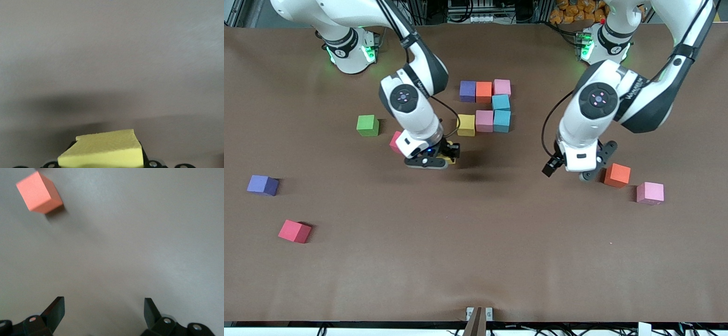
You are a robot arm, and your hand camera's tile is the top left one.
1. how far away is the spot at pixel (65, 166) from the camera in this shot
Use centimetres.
11.7cm
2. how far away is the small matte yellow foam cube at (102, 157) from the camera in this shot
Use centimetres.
11.7cm
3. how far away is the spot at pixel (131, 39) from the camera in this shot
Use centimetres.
24.0cm
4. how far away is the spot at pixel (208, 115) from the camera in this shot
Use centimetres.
22.9cm
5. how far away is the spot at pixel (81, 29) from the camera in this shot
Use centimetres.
25.3cm
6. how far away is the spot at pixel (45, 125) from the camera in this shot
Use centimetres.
27.6cm
